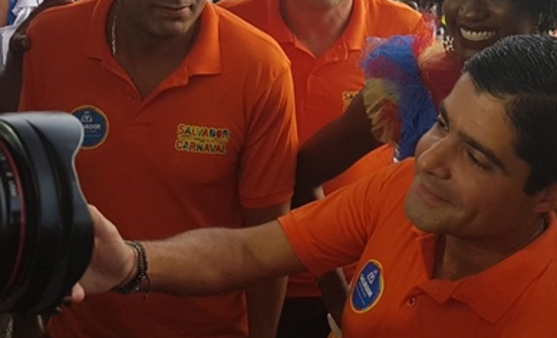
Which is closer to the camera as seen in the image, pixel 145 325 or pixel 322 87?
pixel 145 325

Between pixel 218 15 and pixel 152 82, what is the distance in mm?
276

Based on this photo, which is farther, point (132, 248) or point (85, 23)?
point (85, 23)

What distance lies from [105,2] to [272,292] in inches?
37.6

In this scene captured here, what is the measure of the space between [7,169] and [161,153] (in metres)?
1.32

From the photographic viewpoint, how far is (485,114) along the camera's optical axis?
5.37 ft

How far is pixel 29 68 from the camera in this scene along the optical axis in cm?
253

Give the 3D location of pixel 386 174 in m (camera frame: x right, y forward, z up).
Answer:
(0.25, 2.01, -0.01)

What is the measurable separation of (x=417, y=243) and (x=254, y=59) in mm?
838

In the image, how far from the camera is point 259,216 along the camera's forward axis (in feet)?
8.09

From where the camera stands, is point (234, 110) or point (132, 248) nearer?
point (132, 248)

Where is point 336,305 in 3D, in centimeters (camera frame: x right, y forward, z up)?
(17, 257, -39)

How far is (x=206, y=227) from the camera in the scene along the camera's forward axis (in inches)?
89.6

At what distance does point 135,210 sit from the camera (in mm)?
2425

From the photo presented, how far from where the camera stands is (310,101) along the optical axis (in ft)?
9.68

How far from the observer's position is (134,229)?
2438 mm

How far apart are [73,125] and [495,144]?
0.82 meters

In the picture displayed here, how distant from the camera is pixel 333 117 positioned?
2.95 m

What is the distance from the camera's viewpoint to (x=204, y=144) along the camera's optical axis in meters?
2.39

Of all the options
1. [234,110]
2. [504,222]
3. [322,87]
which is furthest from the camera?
[322,87]

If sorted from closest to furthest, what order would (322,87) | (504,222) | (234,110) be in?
(504,222)
(234,110)
(322,87)

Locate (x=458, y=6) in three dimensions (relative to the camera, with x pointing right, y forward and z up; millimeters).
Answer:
(524, 2501, 472)

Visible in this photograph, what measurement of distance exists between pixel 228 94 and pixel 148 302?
609 mm
